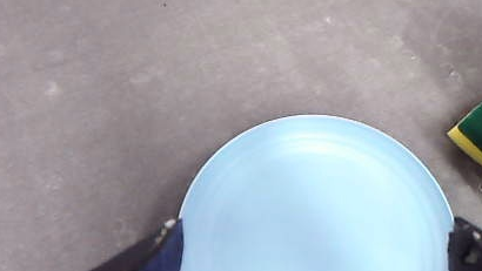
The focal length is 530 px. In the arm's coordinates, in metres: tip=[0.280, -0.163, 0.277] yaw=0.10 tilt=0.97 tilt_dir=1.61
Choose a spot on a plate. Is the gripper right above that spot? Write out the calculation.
Plate: at (316, 223)
Where the gripper would land: below the picture
Error right in the picture ≈ 0.019 m
Error up in the picture ≈ 0.130 m
Picture right, in the arm's axes = (cos(yaw), sin(yaw)) = (cos(0.10), sin(0.10)) = (0.995, 0.100)
Picture up, in the arm's axes = (-sin(yaw), cos(yaw)) = (-0.100, 0.995)
Move = error right × picture right + error up × picture up = 0.019 × (0.995, 0.100) + 0.130 × (-0.100, 0.995) = (0.006, 0.131) m
New position = tip + move = (0.280, -0.163) + (0.006, 0.131) = (0.286, -0.032) m
Distance to move = √(0.006² + 0.131²) = 0.131 m
Lined up (within 0.02 m)? 0.131 ≥ 0.02, so no
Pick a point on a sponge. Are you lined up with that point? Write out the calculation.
Sponge: at (479, 134)
Where the gripper would land: below the picture
Error right in the picture ≈ 0.151 m
Error up in the picture ≈ 0.201 m
Picture right, in the arm's axes = (cos(yaw), sin(yaw)) = (cos(0.10), sin(0.10)) = (0.995, 0.100)
Picture up, in the arm's axes = (-sin(yaw), cos(yaw)) = (-0.100, 0.995)
Move = error right × picture right + error up × picture up = 0.151 × (0.995, 0.100) + 0.201 × (-0.100, 0.995) = (0.130, 0.215) m
New position = tip + move = (0.280, -0.163) + (0.130, 0.215) = (0.410, 0.052) m
Distance to move = √(0.130² + 0.215²) = 0.251 m
Lined up (within 0.02 m)? 0.251 ≥ 0.02, so no
